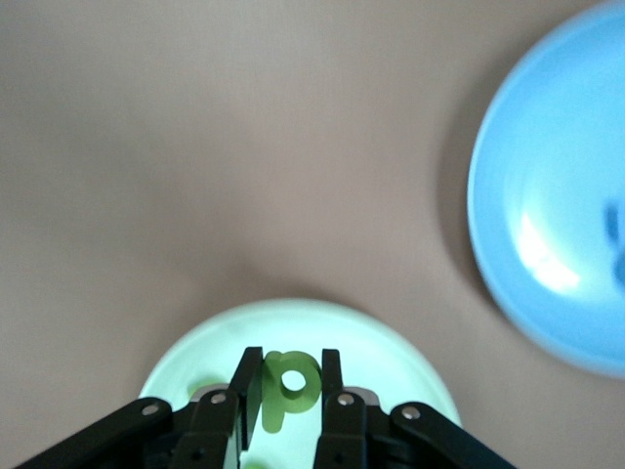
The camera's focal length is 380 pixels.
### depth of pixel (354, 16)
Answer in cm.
21.9cm.

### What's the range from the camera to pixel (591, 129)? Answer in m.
0.209m.

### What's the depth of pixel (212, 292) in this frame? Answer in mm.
234mm.

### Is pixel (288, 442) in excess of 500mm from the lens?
No.

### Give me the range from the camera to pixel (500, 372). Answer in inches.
9.0in.

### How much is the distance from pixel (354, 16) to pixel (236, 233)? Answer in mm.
145mm.

